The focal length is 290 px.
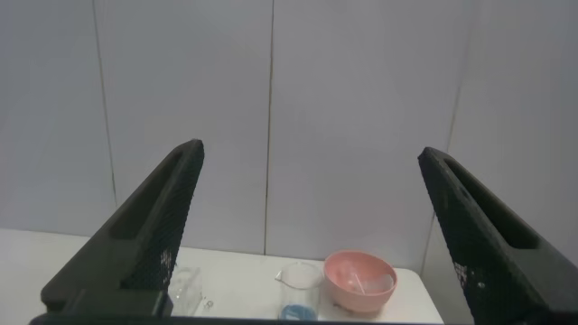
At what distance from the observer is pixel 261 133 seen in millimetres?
680

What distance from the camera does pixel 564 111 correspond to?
1.992ft

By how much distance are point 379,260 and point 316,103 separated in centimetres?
37.5

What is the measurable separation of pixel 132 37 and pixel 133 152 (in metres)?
0.266

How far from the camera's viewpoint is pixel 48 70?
687 mm

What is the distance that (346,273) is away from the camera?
25.75 inches

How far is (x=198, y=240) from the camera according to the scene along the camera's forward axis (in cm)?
77.5

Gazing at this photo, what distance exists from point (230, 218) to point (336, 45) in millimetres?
479

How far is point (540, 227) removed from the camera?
67.5 cm

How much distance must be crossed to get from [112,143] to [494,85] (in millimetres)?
880

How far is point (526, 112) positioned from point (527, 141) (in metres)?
0.063

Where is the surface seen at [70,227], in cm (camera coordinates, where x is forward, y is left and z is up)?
(80.0, 59.5, -17.1)

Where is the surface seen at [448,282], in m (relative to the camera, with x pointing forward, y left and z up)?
(0.728, -0.404, -0.291)

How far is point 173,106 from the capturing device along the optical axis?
0.683 meters

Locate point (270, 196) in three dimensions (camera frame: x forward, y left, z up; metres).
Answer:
(0.721, 0.040, -0.075)

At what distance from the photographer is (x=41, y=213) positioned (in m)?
0.798

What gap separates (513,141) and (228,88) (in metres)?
0.637

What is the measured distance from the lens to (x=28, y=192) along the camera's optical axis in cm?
78.5

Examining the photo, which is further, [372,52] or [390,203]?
[390,203]

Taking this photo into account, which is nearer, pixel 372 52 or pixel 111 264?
pixel 111 264

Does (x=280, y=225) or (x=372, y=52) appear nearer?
(x=372, y=52)
